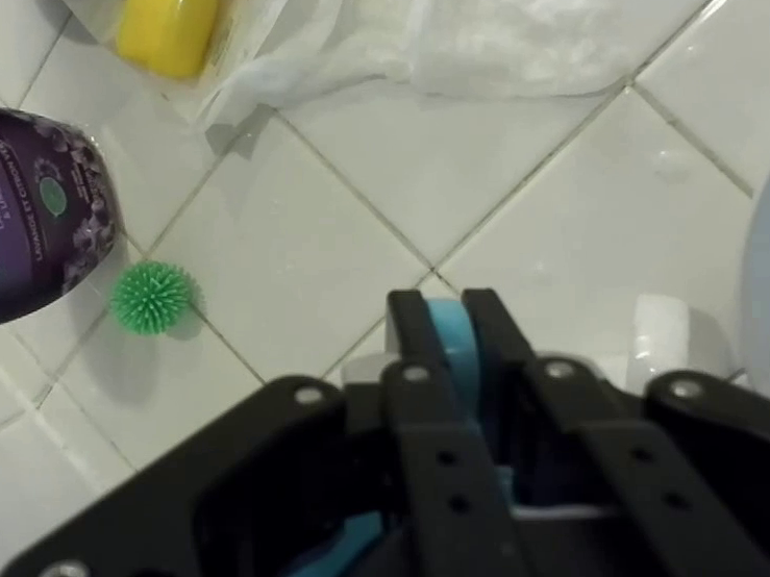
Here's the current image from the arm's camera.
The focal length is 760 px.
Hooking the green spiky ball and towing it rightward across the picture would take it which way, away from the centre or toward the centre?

Toward the centre.

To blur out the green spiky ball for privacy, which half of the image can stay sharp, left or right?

Right.

